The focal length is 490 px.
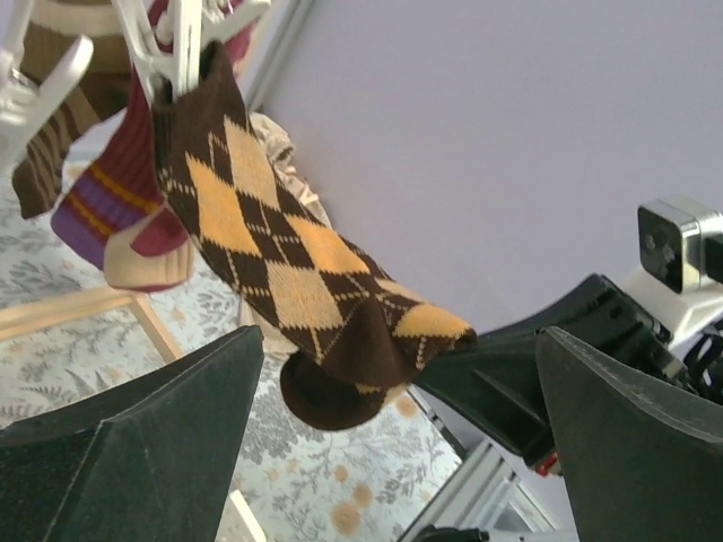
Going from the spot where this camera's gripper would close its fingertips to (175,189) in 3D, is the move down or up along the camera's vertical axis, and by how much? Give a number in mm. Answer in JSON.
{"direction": "up", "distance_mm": 54}

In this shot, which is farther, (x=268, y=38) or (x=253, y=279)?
(x=268, y=38)

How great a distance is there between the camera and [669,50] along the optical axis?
0.545 metres

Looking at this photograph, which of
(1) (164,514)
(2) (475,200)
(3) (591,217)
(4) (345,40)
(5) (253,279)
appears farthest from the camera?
(4) (345,40)

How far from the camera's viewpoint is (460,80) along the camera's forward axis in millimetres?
708

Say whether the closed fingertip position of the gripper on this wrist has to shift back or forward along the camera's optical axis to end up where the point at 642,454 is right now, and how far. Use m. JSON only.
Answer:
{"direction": "back", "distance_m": 0.068}

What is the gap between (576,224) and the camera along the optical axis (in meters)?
0.652

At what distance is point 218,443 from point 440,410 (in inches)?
29.86

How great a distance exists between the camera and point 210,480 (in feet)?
0.377

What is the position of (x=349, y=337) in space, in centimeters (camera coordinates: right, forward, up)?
(-0.5, 23.8, -3.2)

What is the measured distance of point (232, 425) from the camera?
0.422 feet

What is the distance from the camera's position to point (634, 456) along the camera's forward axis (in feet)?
0.273

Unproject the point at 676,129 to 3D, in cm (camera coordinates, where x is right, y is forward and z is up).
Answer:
(38.5, 55.7, 17.4)

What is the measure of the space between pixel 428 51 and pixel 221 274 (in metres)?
0.633

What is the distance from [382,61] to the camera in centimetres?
77.8

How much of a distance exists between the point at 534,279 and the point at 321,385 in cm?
53.0

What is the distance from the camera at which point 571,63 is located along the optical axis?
2.013 feet

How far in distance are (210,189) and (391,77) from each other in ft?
2.081

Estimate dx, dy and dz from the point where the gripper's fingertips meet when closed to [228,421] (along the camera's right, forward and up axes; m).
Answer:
(-0.046, -0.022, -0.018)

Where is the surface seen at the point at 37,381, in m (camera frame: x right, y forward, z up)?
(-0.332, 0.529, -0.114)

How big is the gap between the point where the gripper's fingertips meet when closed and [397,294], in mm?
123

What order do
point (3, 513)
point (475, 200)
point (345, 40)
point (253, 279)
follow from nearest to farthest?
point (3, 513) < point (253, 279) < point (475, 200) < point (345, 40)

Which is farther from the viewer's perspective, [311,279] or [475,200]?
[475,200]

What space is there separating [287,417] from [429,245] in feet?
1.147

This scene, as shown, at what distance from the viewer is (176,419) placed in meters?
0.098

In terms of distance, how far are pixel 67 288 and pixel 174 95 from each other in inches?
19.45

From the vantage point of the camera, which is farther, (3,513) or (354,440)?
(354,440)
